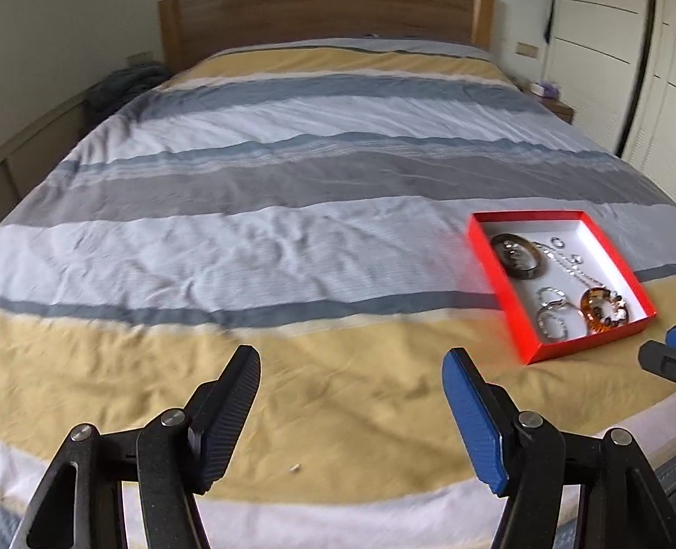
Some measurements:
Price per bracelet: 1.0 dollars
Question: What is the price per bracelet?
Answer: 1.0 dollars

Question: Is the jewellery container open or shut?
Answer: Open

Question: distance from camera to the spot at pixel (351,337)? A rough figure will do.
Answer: Around 310 mm.

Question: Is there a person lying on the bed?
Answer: No, nobody is lying on the bed.

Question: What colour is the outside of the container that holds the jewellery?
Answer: Red

